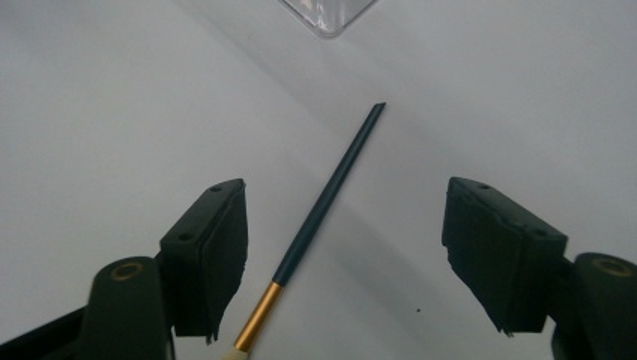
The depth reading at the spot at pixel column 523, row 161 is 0.169 meters.
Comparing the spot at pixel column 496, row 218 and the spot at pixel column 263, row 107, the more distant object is the spot at pixel column 263, row 107.
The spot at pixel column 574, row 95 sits 0.175 meters from the camera.
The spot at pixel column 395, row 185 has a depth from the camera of 0.168 meters.
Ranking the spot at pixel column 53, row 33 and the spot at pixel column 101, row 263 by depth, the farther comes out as the spot at pixel column 53, row 33.
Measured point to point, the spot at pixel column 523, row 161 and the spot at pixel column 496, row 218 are 0.117 meters apart.
